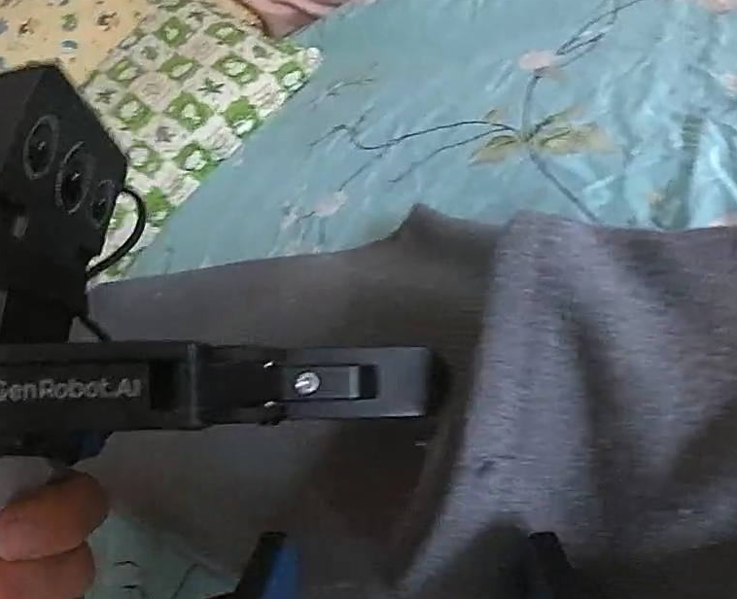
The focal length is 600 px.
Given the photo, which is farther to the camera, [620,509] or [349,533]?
[349,533]

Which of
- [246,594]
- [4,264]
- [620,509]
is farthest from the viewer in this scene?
[4,264]

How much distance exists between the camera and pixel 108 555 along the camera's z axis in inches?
10.22

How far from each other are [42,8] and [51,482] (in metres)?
0.732

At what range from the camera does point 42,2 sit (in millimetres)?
631

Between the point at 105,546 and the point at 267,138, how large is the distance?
1.358ft

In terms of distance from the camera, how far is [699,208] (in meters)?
0.213

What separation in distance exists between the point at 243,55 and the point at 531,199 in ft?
1.532

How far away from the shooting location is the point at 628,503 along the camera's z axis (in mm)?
115

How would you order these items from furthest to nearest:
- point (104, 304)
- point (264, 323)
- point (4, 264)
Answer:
point (104, 304), point (264, 323), point (4, 264)

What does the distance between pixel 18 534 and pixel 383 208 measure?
26.7cm

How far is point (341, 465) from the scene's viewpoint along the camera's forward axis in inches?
7.10

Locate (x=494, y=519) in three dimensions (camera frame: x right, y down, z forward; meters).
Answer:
(0.028, 0.049, 0.125)

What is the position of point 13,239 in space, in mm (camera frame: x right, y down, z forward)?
(-102, -21, 150)

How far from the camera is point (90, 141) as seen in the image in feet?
0.615

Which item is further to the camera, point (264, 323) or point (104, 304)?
point (104, 304)

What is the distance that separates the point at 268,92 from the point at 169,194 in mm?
154

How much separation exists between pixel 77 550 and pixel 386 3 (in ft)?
1.918

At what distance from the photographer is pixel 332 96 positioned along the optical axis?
1.814 ft

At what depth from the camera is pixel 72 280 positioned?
0.193 meters

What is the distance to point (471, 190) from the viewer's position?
311 mm

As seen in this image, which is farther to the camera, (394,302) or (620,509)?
(394,302)

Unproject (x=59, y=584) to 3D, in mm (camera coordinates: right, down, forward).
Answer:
(-87, 75, 136)
